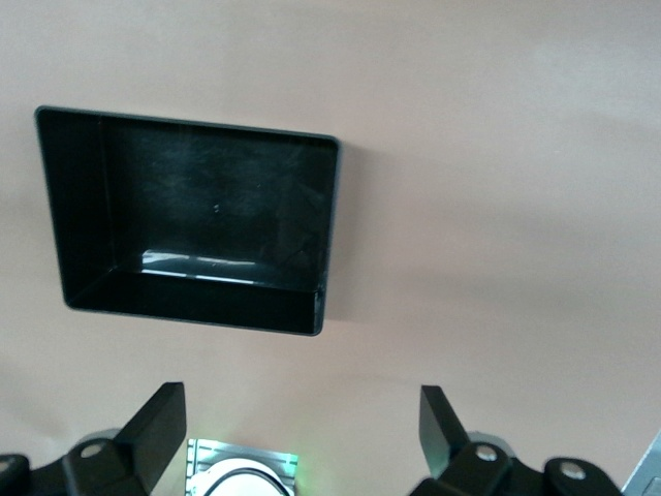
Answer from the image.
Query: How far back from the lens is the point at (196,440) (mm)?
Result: 682 mm
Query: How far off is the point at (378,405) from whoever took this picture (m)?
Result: 0.640 m
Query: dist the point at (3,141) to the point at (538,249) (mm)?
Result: 728 mm
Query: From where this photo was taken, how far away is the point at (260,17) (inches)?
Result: 18.0 in
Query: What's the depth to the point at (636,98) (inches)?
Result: 18.6 in
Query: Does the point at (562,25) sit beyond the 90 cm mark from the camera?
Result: No
